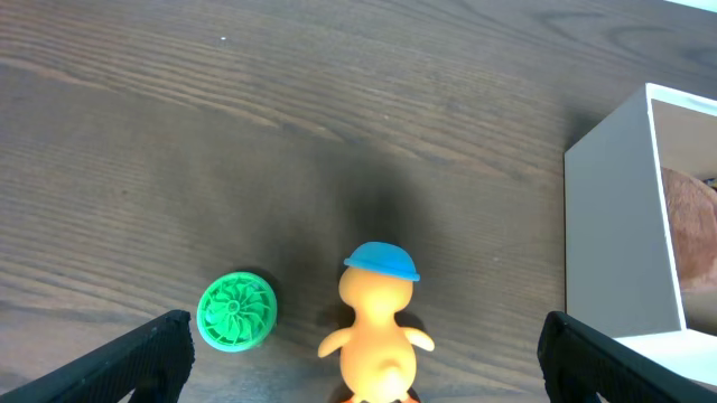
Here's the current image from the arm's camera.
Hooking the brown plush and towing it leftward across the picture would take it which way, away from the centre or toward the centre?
toward the centre
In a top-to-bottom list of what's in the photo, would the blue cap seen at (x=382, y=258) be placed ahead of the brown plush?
no
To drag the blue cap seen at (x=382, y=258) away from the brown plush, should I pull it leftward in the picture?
yes
